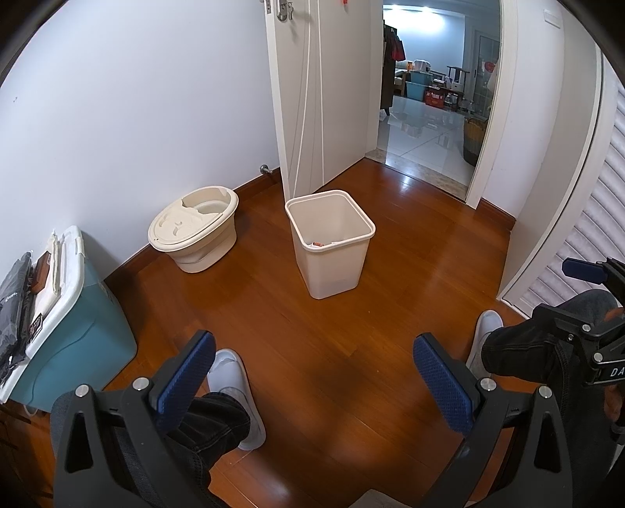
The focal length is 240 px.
Can you tell how far the wooden floor at (x=351, y=351) is from the camera? Use a full sentence.

Relative to the camera, the wooden floor at (x=351, y=351) sits at a depth of 66.3 cm.

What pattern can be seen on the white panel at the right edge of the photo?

It has a row of slanted, parallel slats.

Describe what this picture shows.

A person in dark trousers and light shoes sits in a room with a reddish-brown wooden floor, with dark gripper jaws in front, a cream bin and a cream tub on the floor, and an open door leading to another room.

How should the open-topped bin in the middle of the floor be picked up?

Grip its rim and keep it upright.

